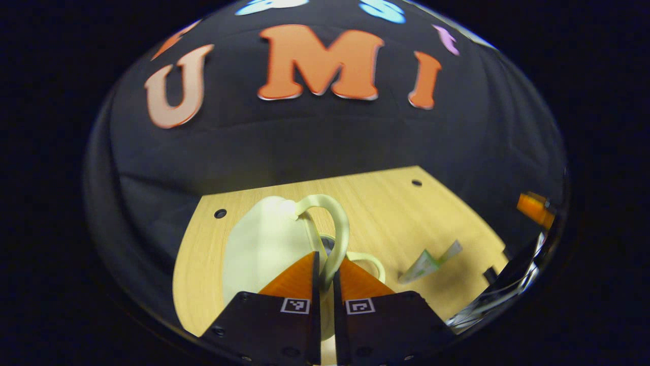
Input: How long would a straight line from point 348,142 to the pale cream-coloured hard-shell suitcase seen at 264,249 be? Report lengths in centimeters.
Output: About 49.4 cm.
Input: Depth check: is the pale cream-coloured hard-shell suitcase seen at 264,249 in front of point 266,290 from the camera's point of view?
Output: No
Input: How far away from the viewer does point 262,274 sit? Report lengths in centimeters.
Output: Estimated at 13.1 cm.
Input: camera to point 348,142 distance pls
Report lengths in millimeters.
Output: It's about 550 mm away.
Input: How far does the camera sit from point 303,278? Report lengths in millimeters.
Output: Its depth is about 97 mm.
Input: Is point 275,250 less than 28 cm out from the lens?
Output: Yes
